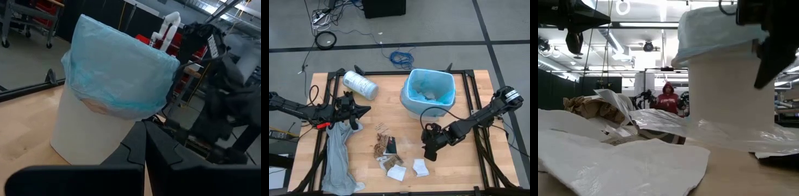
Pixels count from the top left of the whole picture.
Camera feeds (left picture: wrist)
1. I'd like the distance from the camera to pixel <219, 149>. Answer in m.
0.376 metres, roughly.
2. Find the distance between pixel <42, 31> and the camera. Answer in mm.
Its depth is about 4498 millimetres.
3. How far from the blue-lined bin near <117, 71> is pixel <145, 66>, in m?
Approximately 0.044 metres.
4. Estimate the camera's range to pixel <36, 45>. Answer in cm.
It's roughly 371.8 centimetres from the lens.
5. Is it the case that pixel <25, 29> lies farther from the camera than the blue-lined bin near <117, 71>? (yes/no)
Yes.
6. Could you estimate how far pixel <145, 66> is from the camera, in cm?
Approximately 27.1 centimetres.
